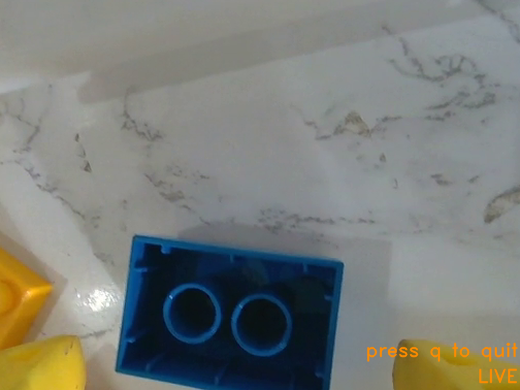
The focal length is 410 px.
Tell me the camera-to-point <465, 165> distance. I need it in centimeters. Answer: 10.6 cm.
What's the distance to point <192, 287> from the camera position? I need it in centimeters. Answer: 9.0 cm.
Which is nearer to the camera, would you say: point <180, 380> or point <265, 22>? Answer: Point <180, 380>.
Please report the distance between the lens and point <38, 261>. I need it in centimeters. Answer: 11.9 cm.
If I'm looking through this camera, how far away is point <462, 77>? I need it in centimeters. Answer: 10.9 cm.
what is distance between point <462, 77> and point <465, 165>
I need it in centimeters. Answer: 2.3 cm.
